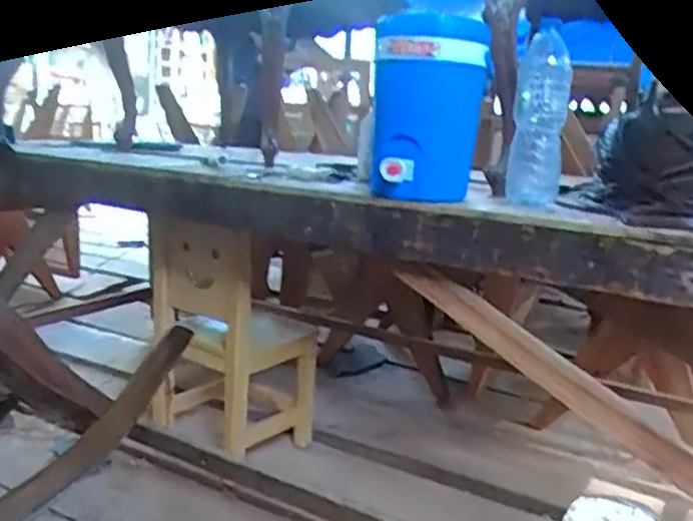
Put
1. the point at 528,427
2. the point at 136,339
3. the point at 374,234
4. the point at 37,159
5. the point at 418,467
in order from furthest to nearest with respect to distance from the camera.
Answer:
the point at 136,339 → the point at 528,427 → the point at 418,467 → the point at 37,159 → the point at 374,234

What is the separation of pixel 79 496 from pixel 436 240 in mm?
968

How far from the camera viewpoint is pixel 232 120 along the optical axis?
244.8 cm

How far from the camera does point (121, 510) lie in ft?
4.763

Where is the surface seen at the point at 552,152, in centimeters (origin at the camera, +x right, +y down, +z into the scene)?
(32.2, -16.9, 105.5)

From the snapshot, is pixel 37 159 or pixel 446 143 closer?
pixel 446 143

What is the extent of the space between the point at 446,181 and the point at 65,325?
1.609m

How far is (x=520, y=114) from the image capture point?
1080mm

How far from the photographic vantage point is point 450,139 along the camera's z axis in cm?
103.4

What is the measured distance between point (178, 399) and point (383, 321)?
85.1 cm

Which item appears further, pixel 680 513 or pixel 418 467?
pixel 418 467

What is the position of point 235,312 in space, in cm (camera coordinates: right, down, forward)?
(-26.3, 12.3, 160.5)

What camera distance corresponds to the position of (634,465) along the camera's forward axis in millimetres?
1888

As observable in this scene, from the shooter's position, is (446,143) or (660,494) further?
(660,494)

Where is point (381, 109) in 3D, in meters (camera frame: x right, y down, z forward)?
(0.053, -0.233, 1.043)

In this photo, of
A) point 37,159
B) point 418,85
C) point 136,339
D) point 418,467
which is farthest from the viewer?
point 136,339

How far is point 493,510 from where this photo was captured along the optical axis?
152.1 centimetres

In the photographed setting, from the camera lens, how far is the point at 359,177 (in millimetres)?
1364

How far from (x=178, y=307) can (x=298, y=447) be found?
1.576 feet

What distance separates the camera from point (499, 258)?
0.951m

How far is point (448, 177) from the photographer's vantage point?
1.059 metres

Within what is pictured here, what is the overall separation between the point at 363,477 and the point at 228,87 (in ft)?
4.829

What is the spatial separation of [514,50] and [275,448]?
1083 millimetres
